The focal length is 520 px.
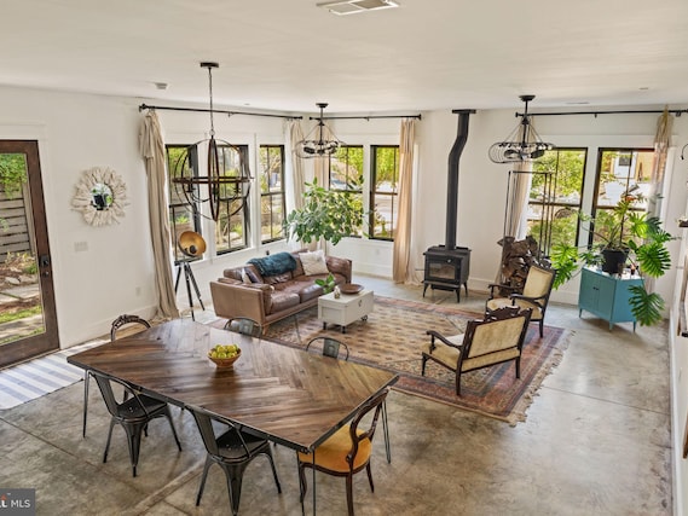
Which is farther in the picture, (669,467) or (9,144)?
(9,144)

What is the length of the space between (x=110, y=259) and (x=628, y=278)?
687 cm

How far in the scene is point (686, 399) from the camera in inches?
160

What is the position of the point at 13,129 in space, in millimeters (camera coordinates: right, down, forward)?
(-3604, -1399, 5587)

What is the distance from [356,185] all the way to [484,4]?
308 inches

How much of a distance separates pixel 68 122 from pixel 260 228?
12.5ft

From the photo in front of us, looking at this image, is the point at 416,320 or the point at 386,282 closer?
the point at 416,320

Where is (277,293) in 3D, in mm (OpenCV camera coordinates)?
(-940, 495, 7268)

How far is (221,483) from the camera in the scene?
12.7 ft

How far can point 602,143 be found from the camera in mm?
7666

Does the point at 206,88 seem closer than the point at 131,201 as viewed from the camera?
Yes

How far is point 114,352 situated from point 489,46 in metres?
3.79

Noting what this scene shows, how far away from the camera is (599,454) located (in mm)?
4296

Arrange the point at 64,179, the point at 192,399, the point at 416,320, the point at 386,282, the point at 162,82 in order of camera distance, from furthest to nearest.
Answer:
1. the point at 386,282
2. the point at 416,320
3. the point at 64,179
4. the point at 162,82
5. the point at 192,399

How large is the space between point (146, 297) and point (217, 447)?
4342 millimetres

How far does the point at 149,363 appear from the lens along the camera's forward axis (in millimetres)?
4241

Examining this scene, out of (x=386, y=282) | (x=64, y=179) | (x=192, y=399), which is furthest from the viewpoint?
(x=386, y=282)

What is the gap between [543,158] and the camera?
828 cm

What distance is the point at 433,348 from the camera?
5565mm

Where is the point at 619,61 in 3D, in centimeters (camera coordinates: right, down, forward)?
(188, -134, 354)

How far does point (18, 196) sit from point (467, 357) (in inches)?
204

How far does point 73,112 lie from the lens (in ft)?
20.1

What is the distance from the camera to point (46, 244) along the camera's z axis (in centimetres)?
604
